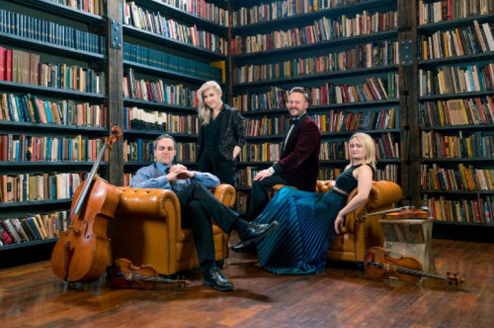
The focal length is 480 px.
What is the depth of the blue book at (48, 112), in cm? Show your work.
Edge pixels: (46, 101), (51, 123)
Actual span ≈ 18.7 cm
Apparent span = sqrt((51 - 46)^2 + (123 - 101)^2) = 23 px
Distance from the camera = focal length * actual span / apparent span = 480 * 18.7 / 23 = 390.3 cm
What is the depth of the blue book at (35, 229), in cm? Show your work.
Edge pixels: (30, 216), (40, 239)
Actual span ≈ 19.9 cm
Apparent span = sqrt((40 - 30)^2 + (239 - 216)^2) = 25 px
Distance from the camera = focal length * actual span / apparent span = 480 * 19.9 / 25 = 382.1 cm
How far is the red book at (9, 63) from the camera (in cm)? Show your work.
Edge pixels: (9, 49), (8, 81)
Actual span ≈ 24.7 cm
Apparent span = sqrt((9 - 8)^2 + (81 - 49)^2) = 32 px
Distance from the camera = focal length * actual span / apparent span = 480 * 24.7 / 32 = 370.5 cm
